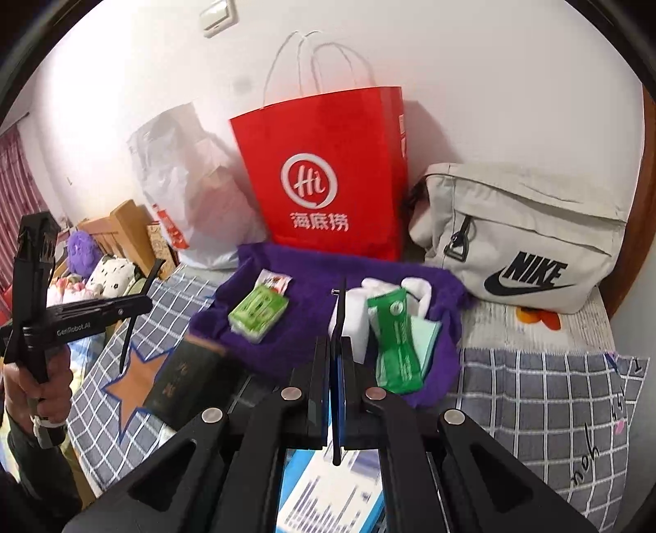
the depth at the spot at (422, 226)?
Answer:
About 337 millimeters
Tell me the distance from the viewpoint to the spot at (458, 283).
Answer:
About 300 millimeters
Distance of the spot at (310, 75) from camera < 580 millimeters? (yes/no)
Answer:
Yes
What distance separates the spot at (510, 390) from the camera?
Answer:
About 217 millimeters
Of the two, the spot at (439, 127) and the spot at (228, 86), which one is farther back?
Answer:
The spot at (228, 86)
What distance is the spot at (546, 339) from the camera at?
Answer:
About 247 millimeters
